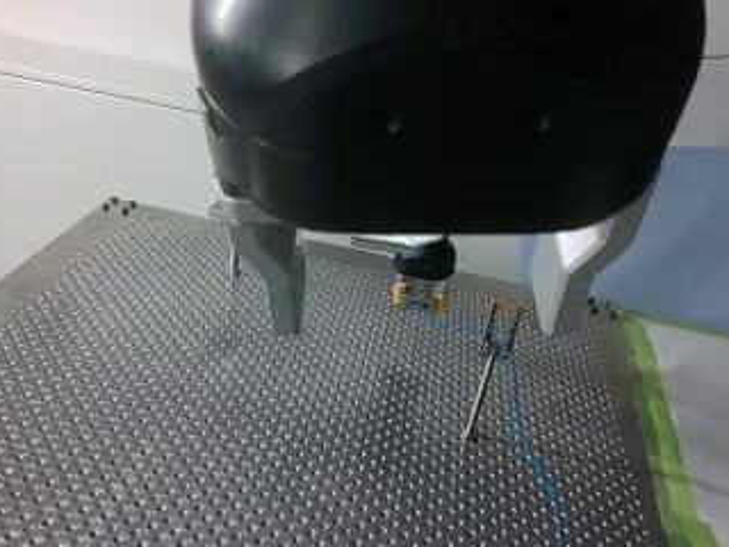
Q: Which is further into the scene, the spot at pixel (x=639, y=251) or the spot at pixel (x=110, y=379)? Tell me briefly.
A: Farther: the spot at pixel (x=639, y=251)
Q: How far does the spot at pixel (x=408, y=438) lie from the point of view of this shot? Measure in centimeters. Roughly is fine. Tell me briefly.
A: Maybe 72 cm.
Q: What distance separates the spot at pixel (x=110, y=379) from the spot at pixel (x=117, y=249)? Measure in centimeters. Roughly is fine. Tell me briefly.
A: roughly 30 cm
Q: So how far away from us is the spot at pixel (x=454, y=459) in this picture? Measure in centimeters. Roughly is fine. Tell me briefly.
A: I'd say 71 cm.
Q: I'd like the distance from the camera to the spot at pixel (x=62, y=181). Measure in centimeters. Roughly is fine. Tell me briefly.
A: Depth: 163 cm.
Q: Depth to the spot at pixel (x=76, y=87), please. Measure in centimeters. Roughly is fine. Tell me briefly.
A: The depth is 152 cm.
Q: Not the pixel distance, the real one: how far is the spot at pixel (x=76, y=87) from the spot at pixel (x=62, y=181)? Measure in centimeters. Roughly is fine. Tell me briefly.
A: My estimate is 23 cm.
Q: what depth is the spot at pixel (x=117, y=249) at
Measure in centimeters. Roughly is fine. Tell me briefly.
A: 98 cm from the camera.
